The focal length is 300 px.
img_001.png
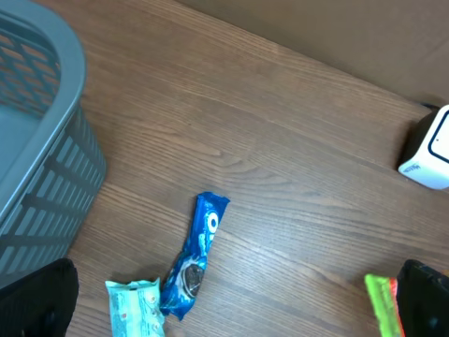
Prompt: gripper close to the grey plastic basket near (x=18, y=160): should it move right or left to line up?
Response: left

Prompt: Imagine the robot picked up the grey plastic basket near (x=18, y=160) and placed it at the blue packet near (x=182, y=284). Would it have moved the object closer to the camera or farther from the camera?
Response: farther

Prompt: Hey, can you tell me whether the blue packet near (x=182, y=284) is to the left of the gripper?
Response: Yes

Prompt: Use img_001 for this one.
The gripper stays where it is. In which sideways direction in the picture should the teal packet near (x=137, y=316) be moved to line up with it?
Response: right

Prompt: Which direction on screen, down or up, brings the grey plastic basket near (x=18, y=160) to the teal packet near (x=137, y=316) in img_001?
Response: down

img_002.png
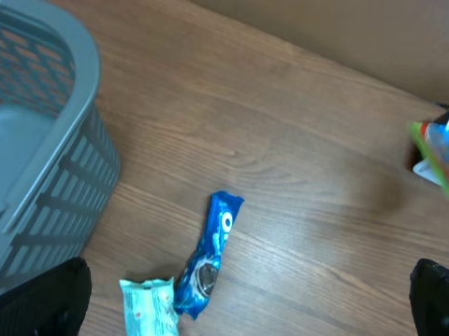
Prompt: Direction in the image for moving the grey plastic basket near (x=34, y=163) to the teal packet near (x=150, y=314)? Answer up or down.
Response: down

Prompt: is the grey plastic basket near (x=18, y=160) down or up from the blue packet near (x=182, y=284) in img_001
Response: up

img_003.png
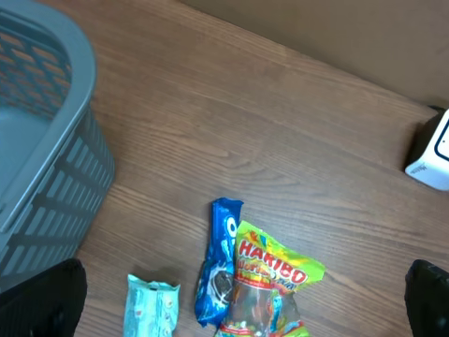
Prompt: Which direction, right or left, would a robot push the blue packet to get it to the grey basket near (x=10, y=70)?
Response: left

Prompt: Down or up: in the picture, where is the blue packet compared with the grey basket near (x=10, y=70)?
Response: down

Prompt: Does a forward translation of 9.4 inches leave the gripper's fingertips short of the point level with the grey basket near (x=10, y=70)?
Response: Yes

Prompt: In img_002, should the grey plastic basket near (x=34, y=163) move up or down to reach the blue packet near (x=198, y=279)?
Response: down

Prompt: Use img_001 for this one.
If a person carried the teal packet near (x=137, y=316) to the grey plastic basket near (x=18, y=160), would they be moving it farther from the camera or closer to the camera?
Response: closer

